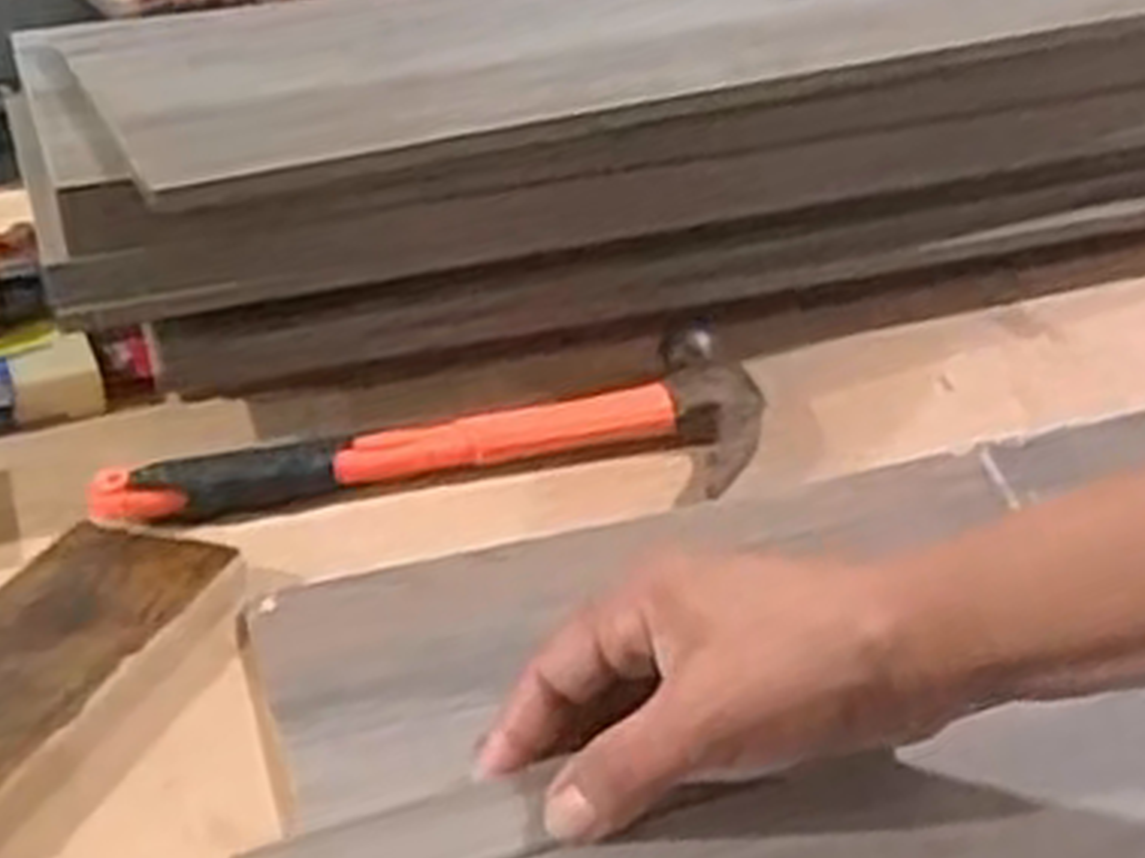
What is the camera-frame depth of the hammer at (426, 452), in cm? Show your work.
Opposite edges: (97, 474), (759, 431)
Actual span across the view ≈ 25.1 cm
Apparent span = √((759 - 97)² + (474 - 431)²) = 663 px
Focal length ≈ 1680 px
Depth = focal length × actual span / apparent span = 1680 × 25.1 / 663 = 63.6 cm
